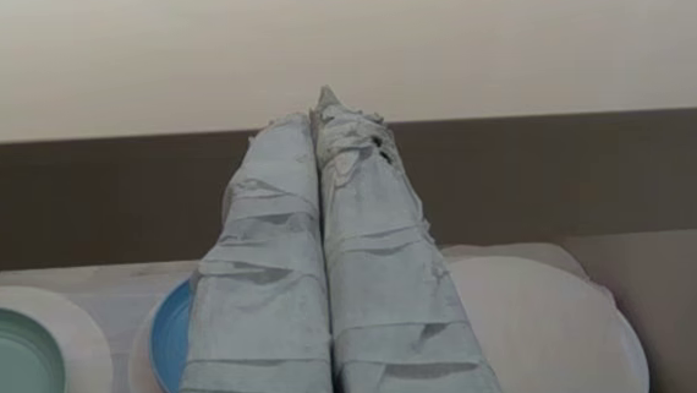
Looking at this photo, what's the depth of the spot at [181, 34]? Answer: Roughly 16.7 inches.
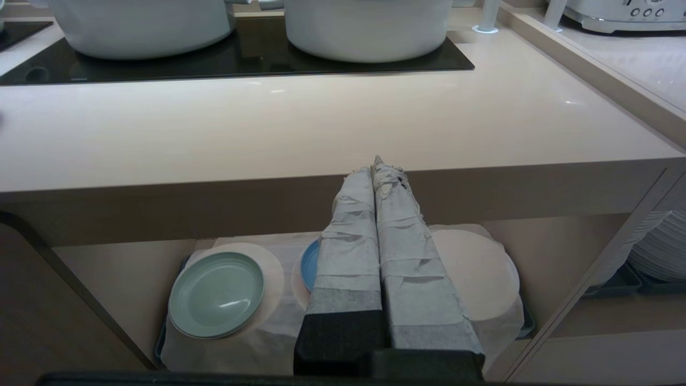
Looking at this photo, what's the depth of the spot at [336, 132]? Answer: Roughly 17.1 inches.
